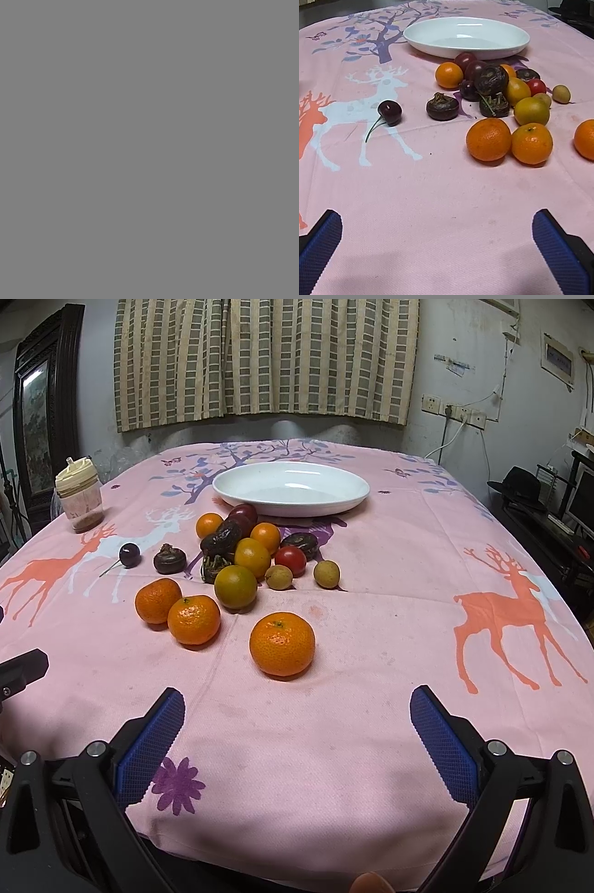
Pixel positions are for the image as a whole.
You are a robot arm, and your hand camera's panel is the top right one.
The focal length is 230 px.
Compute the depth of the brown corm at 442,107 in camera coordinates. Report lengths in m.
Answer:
0.259 metres.
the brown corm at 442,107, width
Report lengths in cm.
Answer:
3.8 centimetres.
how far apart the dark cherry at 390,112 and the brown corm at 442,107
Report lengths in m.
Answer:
0.059 metres.
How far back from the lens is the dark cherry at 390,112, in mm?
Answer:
256 millimetres.
